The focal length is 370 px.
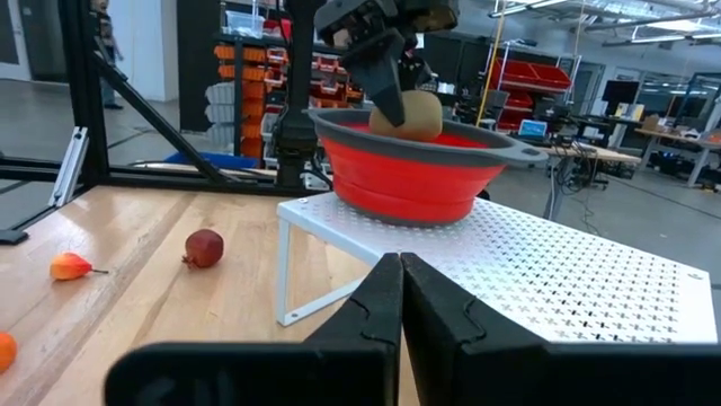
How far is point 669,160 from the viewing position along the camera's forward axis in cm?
524.3

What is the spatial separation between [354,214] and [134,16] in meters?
5.60

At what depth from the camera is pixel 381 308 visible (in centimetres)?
6.9

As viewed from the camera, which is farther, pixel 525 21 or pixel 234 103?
pixel 525 21

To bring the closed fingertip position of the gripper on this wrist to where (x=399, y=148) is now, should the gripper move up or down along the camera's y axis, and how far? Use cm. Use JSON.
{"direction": "up", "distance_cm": 6.0}

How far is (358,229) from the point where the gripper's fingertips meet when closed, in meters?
0.20

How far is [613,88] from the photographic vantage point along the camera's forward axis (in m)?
4.82

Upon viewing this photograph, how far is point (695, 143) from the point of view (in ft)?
15.87

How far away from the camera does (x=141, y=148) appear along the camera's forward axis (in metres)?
3.46

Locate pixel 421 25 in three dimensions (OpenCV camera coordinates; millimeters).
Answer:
(60, -180, 364)

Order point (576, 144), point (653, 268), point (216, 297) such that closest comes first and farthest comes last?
point (653, 268), point (216, 297), point (576, 144)

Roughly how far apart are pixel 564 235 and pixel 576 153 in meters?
2.55

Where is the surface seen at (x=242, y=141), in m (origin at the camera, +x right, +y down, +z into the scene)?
(-0.878, -0.463, 2.670)

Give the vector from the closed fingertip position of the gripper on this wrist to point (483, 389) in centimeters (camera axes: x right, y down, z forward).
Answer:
(0.6, 0.6, -6.1)

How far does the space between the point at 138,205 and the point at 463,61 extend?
4.91 meters

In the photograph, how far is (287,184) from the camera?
0.75m

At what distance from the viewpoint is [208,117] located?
8.680ft

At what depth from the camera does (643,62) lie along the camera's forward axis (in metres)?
4.92

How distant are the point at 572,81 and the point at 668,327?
5.69m

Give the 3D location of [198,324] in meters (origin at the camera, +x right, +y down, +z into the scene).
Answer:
(-0.168, 0.123, 0.373)

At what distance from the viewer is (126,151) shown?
3.34 meters

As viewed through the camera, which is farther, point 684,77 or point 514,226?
point 684,77

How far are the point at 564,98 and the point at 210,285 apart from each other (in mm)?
5606

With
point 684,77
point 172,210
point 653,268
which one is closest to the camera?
point 653,268

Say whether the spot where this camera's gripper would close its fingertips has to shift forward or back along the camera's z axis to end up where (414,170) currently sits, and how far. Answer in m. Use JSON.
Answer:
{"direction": "forward", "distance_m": 0.170}

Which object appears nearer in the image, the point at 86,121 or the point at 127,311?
the point at 127,311

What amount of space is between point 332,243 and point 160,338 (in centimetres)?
20.0
